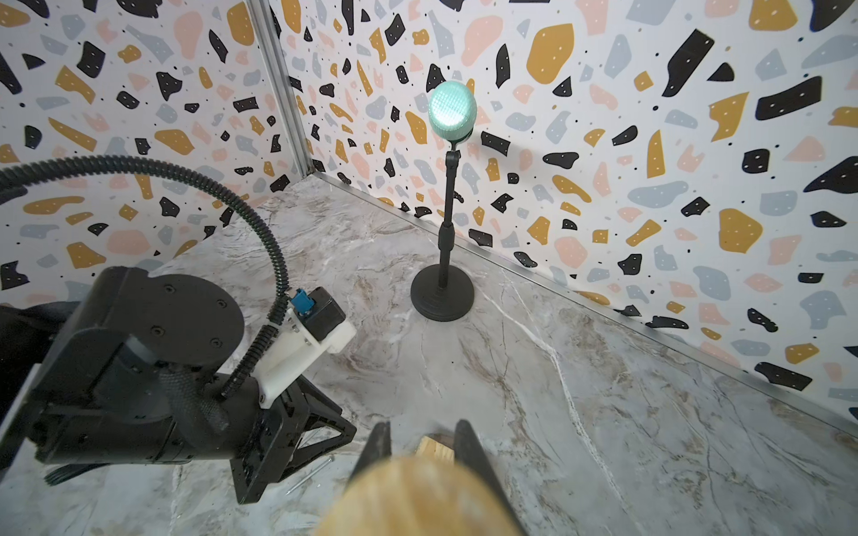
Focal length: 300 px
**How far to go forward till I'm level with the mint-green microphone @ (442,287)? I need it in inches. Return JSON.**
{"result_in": 15.6}

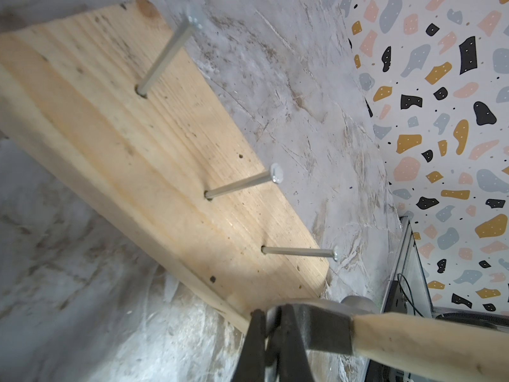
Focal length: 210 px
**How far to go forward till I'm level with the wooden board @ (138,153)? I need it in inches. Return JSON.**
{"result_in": 1.0}

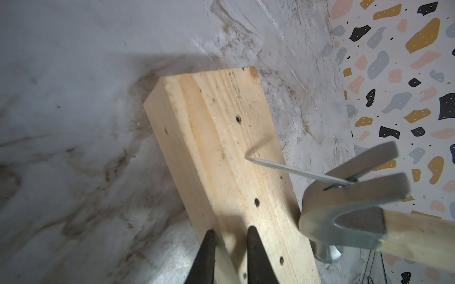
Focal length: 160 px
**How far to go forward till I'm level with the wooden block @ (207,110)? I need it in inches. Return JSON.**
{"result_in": 1.0}

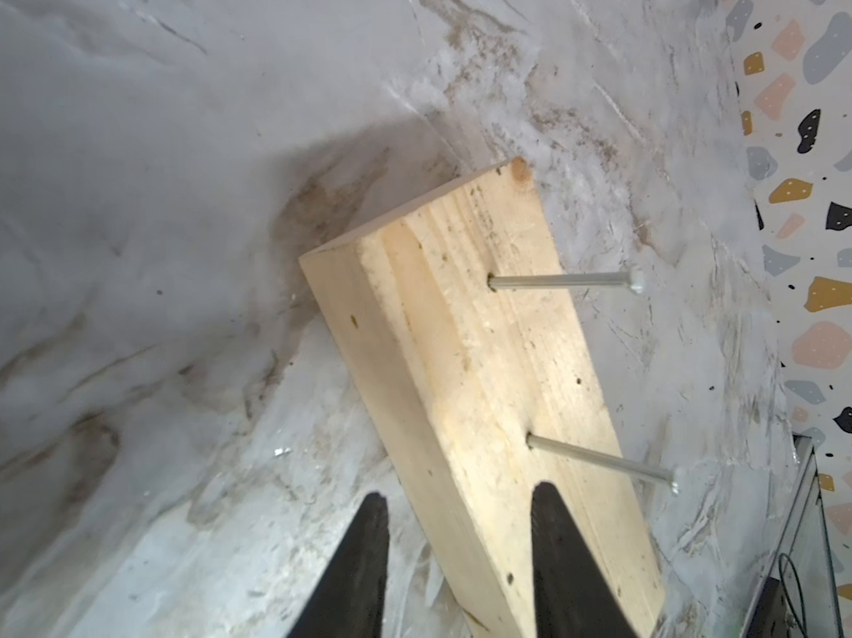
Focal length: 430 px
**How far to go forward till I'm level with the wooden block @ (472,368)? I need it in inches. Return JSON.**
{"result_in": 1.5}

